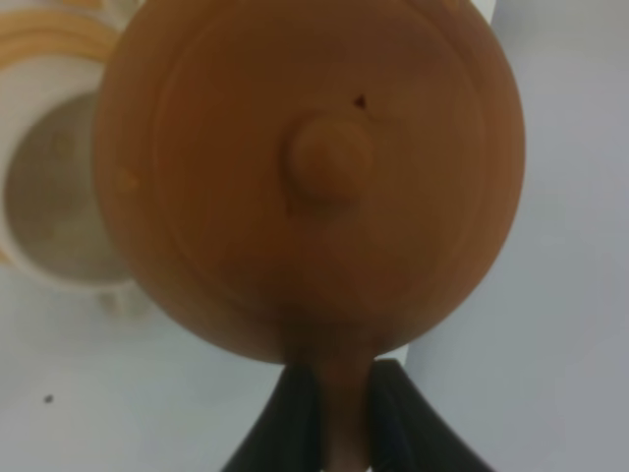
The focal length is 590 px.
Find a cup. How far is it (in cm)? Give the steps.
Pixel: (53, 235)
Endpoints: (34, 58), (74, 292)
Apparent span = √((74 - 34)² + (292 - 58)²) = 237 px
Real span ≈ 6.1 cm
Distance = focal length · real span / apparent span = 590 · 6.1 / 237 = 15.2 cm
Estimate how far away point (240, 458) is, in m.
0.08
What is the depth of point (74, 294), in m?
0.19
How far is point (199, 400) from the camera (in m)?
0.25
